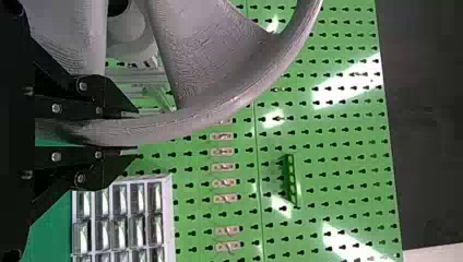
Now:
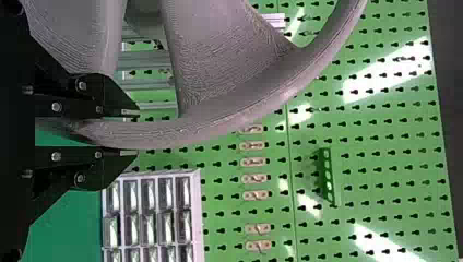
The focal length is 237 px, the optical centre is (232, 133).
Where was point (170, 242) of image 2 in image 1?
[142, 246]
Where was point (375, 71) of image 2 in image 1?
[334, 84]
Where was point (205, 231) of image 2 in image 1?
[177, 235]
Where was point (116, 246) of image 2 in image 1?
[86, 251]
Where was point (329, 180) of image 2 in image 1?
[292, 183]
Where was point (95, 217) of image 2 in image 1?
[65, 224]
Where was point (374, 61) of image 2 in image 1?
[333, 75]
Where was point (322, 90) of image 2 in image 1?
[288, 100]
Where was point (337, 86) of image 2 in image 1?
[301, 97]
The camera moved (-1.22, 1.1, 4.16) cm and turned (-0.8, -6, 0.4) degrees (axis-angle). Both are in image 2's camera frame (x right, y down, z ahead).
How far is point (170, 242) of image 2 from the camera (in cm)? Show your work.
Same point in image 1: (142, 246)
Lens distortion: small
Corrected for the turn = (142, 246) rotated by (0.8, 6, -0.4) degrees = (171, 239)
Disparity in y = 239 - 242 = -3 px, too small to triangulate
Depth ~ 54.3 cm
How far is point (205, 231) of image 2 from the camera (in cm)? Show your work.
Same point in image 1: (177, 235)
Lens distortion: small
Corrected for the turn = (177, 235) rotated by (0.8, 6, -0.4) degrees = (204, 230)
Disparity in x = 204 - 205 = -1 px, too small to triangulate
Depth ~ 70.4 cm
